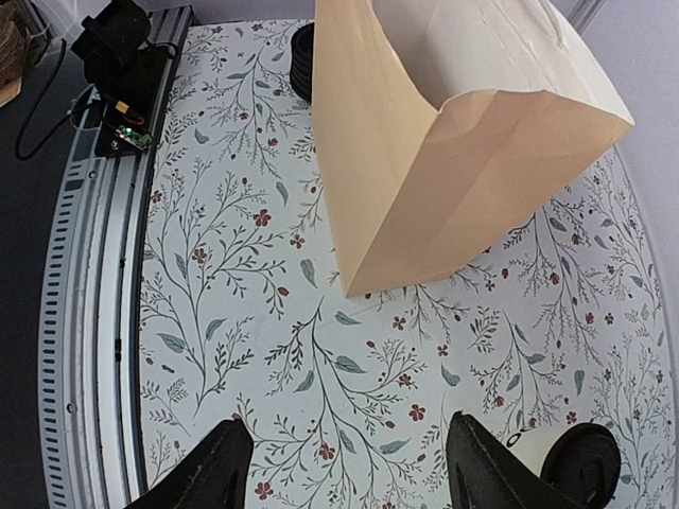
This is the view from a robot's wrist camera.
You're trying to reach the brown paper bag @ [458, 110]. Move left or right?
right

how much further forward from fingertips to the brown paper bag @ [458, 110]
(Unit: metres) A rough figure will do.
0.06

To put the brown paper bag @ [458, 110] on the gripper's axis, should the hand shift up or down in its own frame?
up

